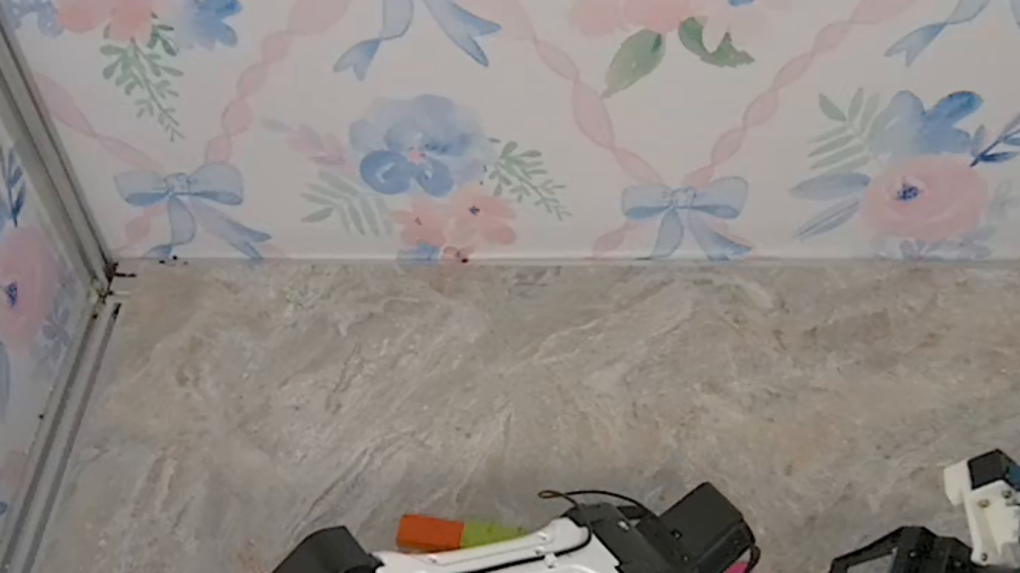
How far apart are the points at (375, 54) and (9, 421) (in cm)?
53.3
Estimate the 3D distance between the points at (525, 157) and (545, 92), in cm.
9.0
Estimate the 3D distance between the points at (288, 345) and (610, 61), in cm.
46.2
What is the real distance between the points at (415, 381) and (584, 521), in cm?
50.1
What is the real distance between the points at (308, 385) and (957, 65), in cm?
74.9
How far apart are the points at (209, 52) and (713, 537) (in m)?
0.70
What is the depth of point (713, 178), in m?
1.19
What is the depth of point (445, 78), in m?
1.09
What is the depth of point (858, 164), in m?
1.17
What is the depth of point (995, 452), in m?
0.78
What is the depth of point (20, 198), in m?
1.11
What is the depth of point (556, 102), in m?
1.10
